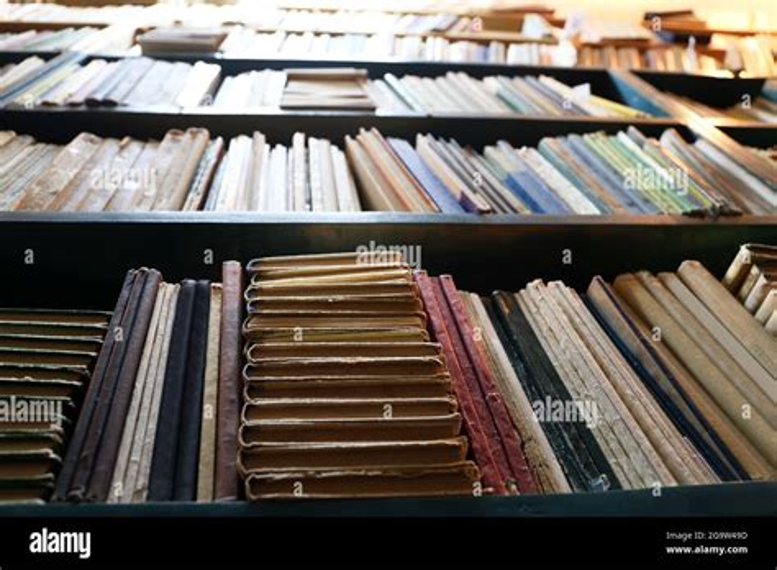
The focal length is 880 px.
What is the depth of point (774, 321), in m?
0.965
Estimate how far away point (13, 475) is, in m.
0.756
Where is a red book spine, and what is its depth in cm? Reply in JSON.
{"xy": [490, 390], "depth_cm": 89.1}
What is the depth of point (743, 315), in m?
0.984
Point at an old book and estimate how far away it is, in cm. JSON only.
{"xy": [228, 384], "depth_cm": 85.0}
